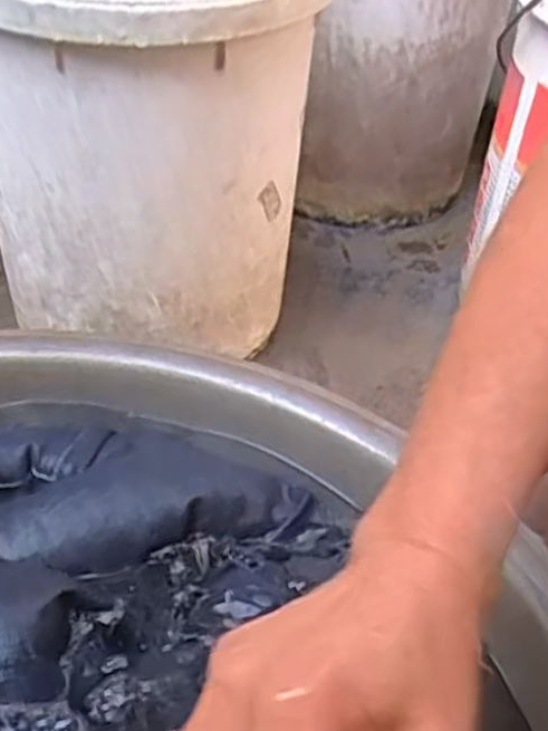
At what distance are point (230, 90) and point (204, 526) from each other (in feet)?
1.041

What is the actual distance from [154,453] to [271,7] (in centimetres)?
30.7

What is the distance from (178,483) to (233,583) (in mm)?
68

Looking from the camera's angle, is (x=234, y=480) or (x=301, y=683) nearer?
(x=301, y=683)

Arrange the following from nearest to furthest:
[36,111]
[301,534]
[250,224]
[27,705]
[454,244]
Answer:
[27,705] < [301,534] < [36,111] < [250,224] < [454,244]

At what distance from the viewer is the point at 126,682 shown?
1.273ft

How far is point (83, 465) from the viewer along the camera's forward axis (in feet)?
1.679

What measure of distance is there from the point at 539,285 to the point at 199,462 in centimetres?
26.5

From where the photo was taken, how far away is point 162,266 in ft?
2.294

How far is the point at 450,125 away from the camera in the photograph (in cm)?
97.7

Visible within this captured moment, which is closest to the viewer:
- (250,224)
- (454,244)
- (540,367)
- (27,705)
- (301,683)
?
(301,683)

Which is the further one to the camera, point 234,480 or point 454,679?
point 234,480

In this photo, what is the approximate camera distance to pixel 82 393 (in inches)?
21.98

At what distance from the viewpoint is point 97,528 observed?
18.05 inches

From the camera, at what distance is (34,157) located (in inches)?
26.01

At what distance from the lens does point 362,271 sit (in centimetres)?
97.1

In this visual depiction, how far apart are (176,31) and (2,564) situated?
355mm

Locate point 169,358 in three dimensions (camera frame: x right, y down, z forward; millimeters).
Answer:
(-68, -2, 553)

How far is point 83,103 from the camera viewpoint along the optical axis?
609 mm

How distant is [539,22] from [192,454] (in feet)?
1.499

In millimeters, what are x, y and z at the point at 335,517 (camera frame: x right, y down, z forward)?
(37, 94, 508)

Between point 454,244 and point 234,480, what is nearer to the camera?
point 234,480

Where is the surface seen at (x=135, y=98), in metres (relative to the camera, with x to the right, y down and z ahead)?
(-0.095, -0.178, 0.607)
